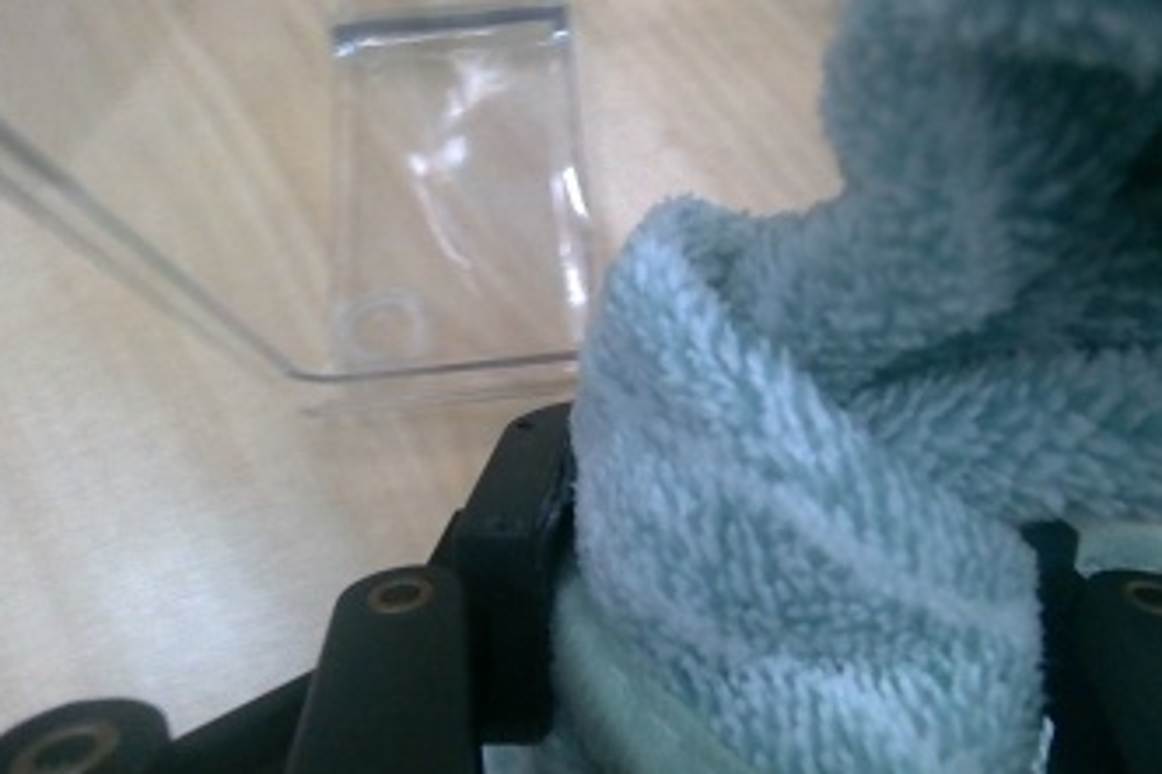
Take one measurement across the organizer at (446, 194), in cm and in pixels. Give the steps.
True span ≈ 10.4 cm
Edge pixels: (20, 206), (583, 199)
Apparent span = sqrt((583 - 20)^2 + (206 - 199)^2) = 563 px
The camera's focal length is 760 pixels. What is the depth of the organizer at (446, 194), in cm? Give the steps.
Depth = focal length * true span / apparent span = 760 * 10.4 / 563 = 14.0 cm
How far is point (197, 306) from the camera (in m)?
0.133
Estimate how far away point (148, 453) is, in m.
0.125
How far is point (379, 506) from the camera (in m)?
0.122
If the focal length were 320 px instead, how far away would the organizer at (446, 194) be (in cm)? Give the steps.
Depth = focal length * true span / apparent span = 320 * 10.4 / 563 = 5.9 cm
